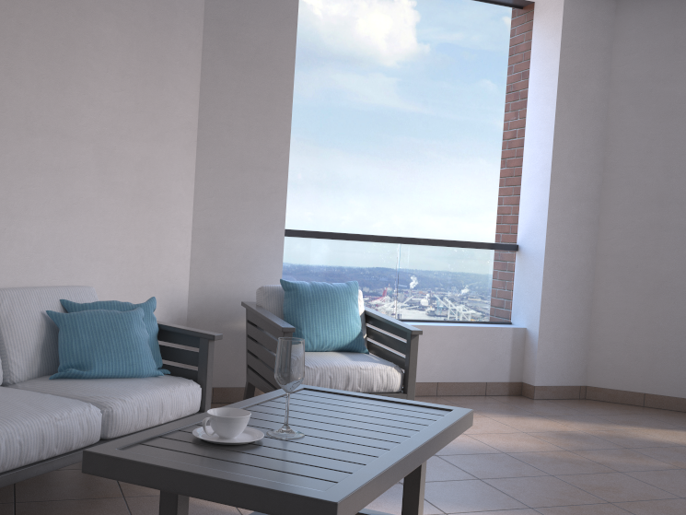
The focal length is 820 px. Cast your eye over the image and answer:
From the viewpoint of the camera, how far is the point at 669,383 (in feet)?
19.2

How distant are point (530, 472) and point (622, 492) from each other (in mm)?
427

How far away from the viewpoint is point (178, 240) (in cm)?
476

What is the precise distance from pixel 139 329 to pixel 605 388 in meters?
3.79

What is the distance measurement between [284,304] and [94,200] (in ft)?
4.00

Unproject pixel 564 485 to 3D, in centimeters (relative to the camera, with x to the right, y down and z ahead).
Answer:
(101, 104, 375)

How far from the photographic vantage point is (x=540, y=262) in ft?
19.3

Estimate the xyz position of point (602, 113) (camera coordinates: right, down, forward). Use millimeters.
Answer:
(1873, -1036, 5997)

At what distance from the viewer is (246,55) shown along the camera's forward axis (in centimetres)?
497

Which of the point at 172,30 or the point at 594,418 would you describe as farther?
the point at 594,418

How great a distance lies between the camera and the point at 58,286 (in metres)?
3.60

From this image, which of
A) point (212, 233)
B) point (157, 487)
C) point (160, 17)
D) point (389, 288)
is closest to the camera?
point (157, 487)

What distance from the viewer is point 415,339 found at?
14.5ft

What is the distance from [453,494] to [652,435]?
2027mm

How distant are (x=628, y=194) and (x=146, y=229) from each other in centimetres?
347

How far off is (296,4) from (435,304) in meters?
2.30

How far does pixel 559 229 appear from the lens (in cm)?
590

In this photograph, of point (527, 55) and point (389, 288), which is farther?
point (527, 55)

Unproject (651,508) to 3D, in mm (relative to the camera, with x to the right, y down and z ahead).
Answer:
(1309, 1065, 3493)

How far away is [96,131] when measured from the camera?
4041 mm

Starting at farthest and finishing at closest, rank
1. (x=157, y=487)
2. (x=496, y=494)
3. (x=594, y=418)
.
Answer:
(x=594, y=418) → (x=496, y=494) → (x=157, y=487)

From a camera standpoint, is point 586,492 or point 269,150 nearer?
point 586,492

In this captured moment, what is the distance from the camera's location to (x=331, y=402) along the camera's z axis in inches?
115
